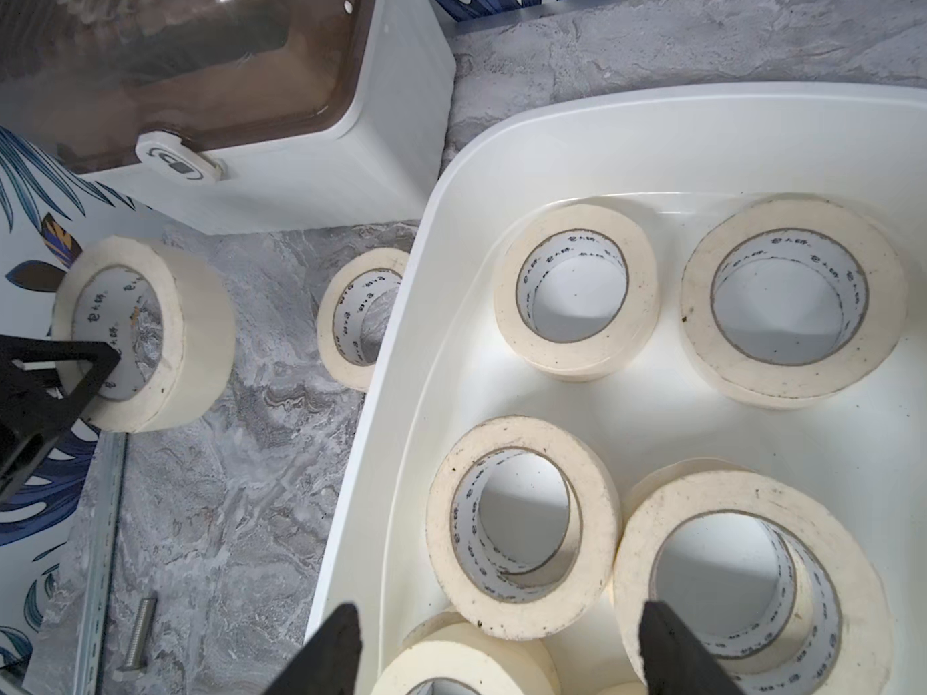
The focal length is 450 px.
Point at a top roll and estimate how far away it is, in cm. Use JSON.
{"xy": [589, 268], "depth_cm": 35.9}
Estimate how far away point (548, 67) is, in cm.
42.1
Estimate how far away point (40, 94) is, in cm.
32.4
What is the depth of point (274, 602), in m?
0.382
